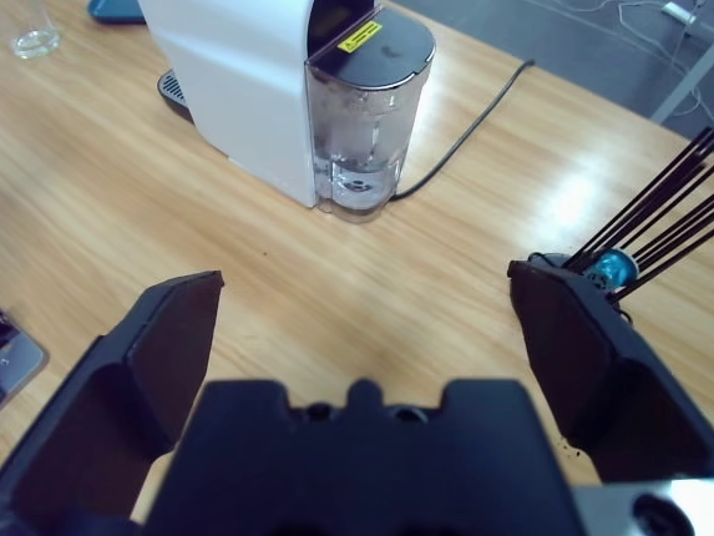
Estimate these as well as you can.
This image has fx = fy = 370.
Input: Determine the distance from the machine near (254, 77) to the spot at pixel (636, 276).
Output: 34.2cm.
Input: depth of the spot at pixel (347, 54)
Output: 28.7cm.
Input: distance camera the machine near (254, 77)
Output: 31.6cm.
Input: Is the spot at pixel (114, 38) out past 29cm from the camera? (Y/N)
Output: Y.
Input: What's the distance from my viewpoint to the spot at pixel (110, 216)?
Output: 40.5cm.
